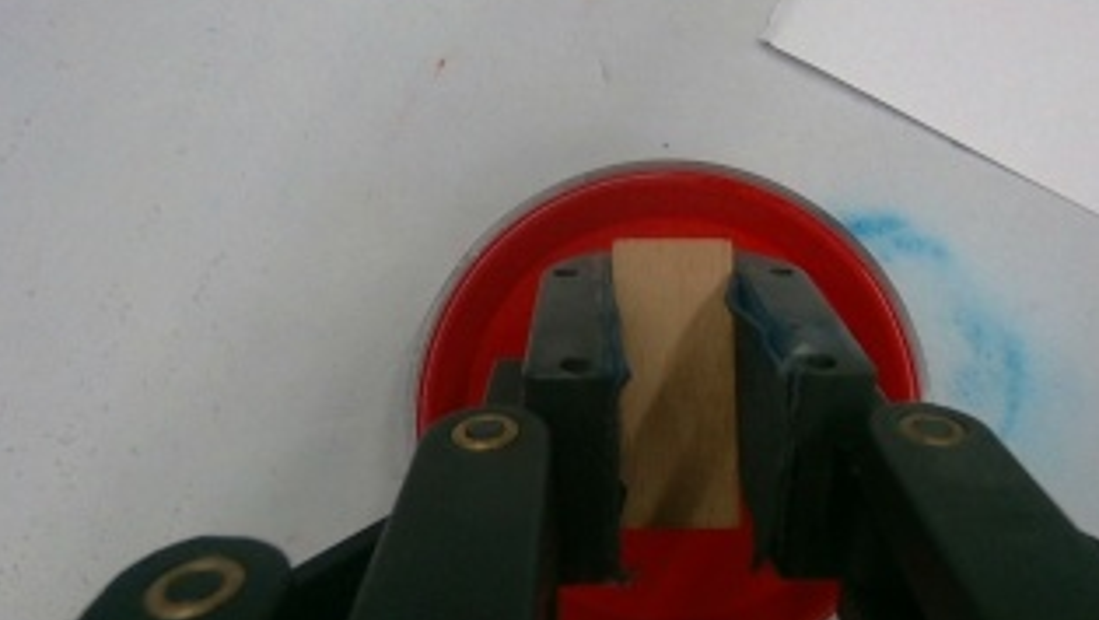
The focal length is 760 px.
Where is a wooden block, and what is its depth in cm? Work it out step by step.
Pixel: (670, 271)
Edge pixels: (671, 238), (681, 525)
Size in pixels = sqrt((681 - 671)**2 + (525 - 238)**2) = 287 px
Actual size ~ 3.8 cm
Distance = focal length * actual size / size in pixels = 760 * 3.8 / 287 = 10.1 cm
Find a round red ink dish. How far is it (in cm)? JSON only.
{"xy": [705, 614], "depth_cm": 11.2}
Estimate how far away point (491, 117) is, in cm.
13.5
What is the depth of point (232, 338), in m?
0.13
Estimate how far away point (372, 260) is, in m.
0.13
